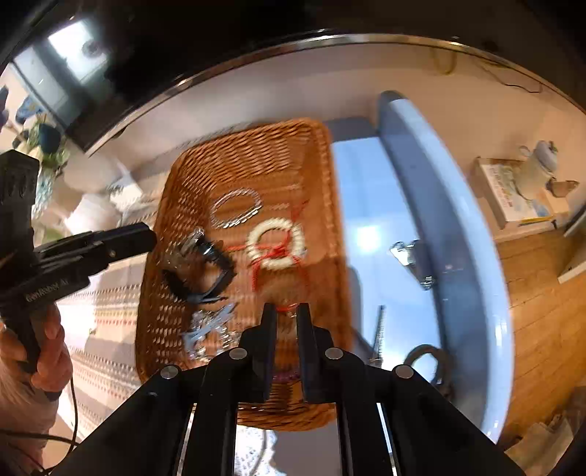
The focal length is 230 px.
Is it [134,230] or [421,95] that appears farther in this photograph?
[421,95]

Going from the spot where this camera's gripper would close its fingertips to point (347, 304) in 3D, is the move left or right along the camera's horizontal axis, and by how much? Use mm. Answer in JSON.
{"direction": "right", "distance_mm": 38}

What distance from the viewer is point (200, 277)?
229 mm

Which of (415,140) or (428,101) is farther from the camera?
(428,101)

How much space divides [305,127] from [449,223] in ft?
0.572

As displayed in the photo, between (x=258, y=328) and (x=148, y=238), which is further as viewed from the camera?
(x=148, y=238)

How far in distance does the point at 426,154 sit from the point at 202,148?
0.809 ft

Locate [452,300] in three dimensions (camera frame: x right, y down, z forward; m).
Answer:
(0.136, 0.042, 0.147)

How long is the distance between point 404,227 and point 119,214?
475 mm

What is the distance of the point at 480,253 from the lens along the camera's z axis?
0.110m

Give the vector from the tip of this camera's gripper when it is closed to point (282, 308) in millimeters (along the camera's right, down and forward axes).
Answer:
(-7, 16, 69)

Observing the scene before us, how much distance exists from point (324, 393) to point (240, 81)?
0.328 m

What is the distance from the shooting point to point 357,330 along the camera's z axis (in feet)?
0.618

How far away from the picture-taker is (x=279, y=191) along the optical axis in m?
0.255

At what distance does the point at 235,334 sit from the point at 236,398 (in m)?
0.140

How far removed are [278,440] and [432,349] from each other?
16.8cm

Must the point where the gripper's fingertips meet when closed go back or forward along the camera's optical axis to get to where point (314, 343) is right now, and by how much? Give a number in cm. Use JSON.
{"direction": "back", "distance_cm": 4.4}

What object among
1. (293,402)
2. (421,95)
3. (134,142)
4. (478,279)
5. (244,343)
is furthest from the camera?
(134,142)

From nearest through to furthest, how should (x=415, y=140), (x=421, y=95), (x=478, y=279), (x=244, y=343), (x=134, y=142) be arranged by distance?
(x=244, y=343)
(x=478, y=279)
(x=415, y=140)
(x=421, y=95)
(x=134, y=142)

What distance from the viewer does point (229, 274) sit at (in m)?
0.203

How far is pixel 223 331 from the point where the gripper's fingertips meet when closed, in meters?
0.100

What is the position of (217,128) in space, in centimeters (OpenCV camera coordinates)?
(-11.0, -18.8, 30.0)

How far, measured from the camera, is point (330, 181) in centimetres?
18.2

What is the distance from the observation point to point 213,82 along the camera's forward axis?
22.8 centimetres

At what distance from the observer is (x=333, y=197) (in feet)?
0.576

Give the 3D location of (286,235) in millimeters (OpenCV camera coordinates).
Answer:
(-2, -14, 221)

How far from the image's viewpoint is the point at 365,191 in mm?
241
